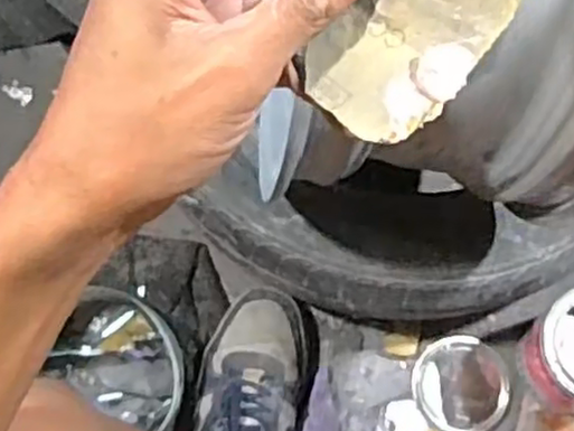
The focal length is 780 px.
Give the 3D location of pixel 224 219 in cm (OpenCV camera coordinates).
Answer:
(-5.4, 0.4, 67.8)

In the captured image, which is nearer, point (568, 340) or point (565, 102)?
point (565, 102)

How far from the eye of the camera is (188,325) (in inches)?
31.78

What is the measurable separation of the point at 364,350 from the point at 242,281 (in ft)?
0.474

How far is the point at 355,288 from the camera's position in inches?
26.13

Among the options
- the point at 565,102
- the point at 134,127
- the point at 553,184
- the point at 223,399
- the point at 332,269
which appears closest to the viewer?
the point at 134,127

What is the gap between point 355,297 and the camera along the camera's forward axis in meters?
0.671

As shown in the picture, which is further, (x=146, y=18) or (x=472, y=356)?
(x=472, y=356)

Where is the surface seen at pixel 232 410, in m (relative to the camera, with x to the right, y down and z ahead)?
(-0.049, 0.174, 0.706)

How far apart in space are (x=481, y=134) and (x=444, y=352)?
364 millimetres

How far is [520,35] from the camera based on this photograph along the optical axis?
419 mm

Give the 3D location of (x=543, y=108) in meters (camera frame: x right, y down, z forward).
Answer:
(0.148, -0.062, 0.447)

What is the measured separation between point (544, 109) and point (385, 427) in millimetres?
438

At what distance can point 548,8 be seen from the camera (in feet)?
1.329

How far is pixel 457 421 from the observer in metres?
0.780

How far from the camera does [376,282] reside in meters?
0.656

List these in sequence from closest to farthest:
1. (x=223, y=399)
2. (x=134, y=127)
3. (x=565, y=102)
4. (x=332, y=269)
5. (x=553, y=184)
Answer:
1. (x=134, y=127)
2. (x=565, y=102)
3. (x=553, y=184)
4. (x=332, y=269)
5. (x=223, y=399)

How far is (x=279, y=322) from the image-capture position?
2.466ft

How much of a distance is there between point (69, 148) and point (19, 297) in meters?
0.052

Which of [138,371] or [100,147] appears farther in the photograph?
[138,371]

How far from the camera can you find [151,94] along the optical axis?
0.752 ft

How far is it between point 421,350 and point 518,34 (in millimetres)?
443

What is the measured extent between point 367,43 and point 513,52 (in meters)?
0.198
